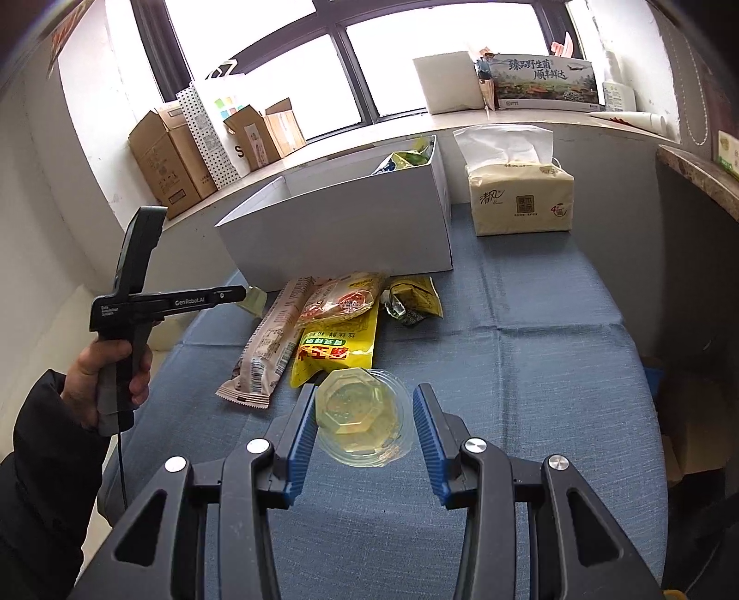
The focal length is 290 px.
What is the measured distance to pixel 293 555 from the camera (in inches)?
5.36

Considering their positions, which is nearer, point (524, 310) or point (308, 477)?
point (308, 477)

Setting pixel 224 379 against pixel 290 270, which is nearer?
pixel 224 379

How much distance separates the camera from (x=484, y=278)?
274mm

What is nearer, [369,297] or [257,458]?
[257,458]

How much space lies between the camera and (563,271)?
24.2cm

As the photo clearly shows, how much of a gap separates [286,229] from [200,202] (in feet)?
2.212

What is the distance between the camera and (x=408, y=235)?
28.3 cm

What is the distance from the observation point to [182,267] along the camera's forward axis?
71.5 centimetres

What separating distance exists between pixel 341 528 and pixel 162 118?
1.048 metres

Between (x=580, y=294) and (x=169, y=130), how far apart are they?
1.051 metres

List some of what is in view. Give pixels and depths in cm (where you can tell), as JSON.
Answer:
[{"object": "dark yellow pack", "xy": [415, 295], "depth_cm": 23.7}, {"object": "blue-covered table", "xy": [530, 369], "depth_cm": 18.4}, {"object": "tissue pack", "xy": [522, 198], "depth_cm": 27.5}, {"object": "stone counter", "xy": [693, 170]}, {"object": "wider clear jelly cup", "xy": [363, 415]}]

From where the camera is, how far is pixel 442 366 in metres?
0.216

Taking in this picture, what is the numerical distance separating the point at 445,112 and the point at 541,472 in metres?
0.837

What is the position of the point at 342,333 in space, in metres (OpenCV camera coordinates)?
(-0.019, 0.012, 0.253)

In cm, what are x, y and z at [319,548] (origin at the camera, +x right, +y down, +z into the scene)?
(-2.9, 14.7, 13.7)

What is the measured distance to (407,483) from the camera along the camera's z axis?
0.520 ft

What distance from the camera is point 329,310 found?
10.06 inches
